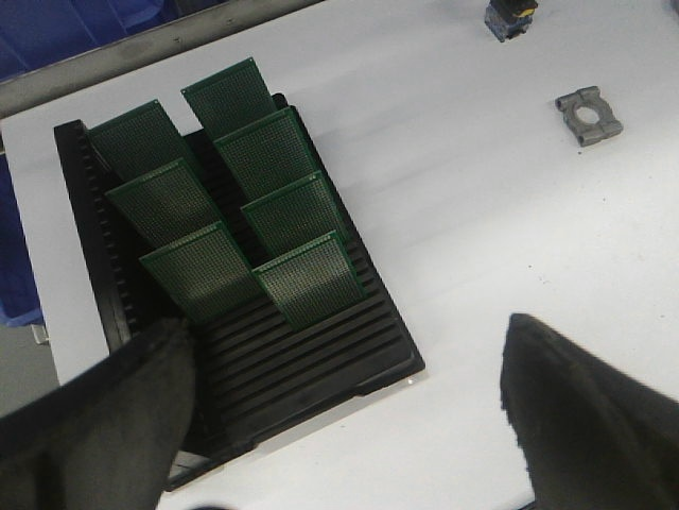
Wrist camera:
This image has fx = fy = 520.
The 3D distance between the spot at (131, 284) and the spot at (233, 72) comes to seventeen centimetres.
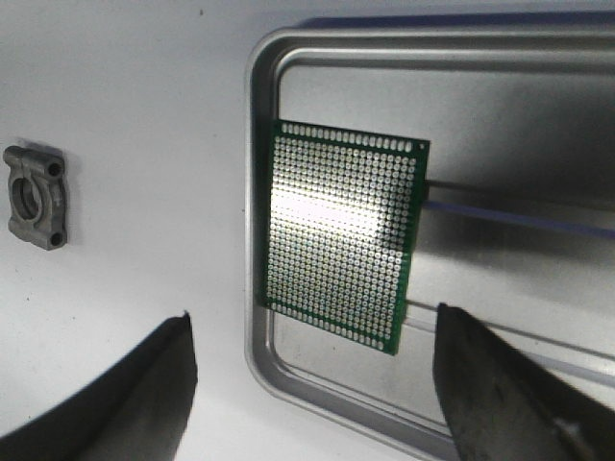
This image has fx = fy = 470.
The 3D distance between the spot at (470, 185) and the spot at (121, 337) comes to twenty-one centimetres.
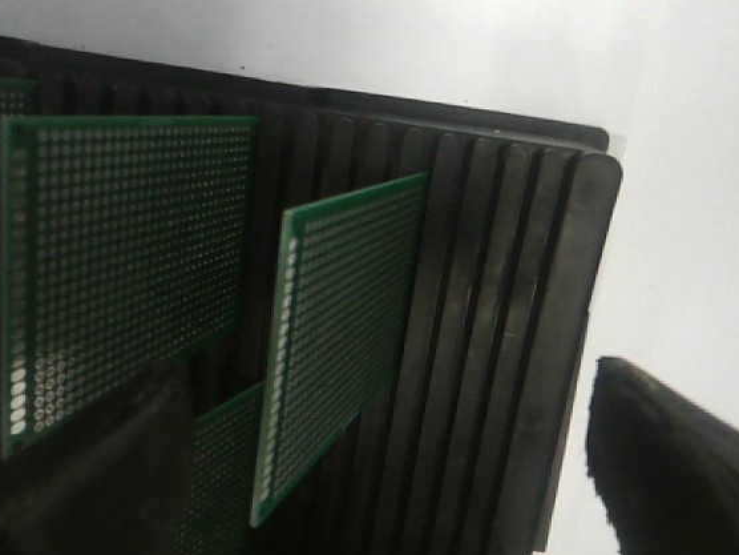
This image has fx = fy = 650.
The 3D distance between the spot at (638, 45) and the spot at (302, 289) comes to fifteen centimetres.
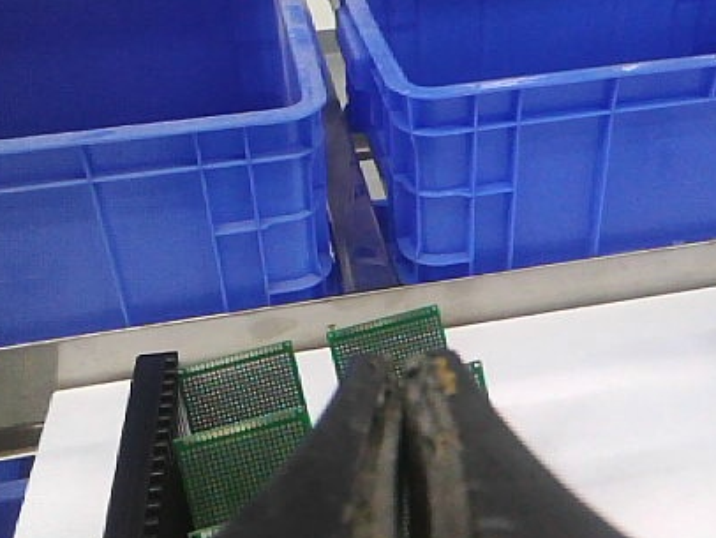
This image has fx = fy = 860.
The 3D distance between the spot at (60, 468) and the spot at (254, 57) comes to forty-two centimetres.
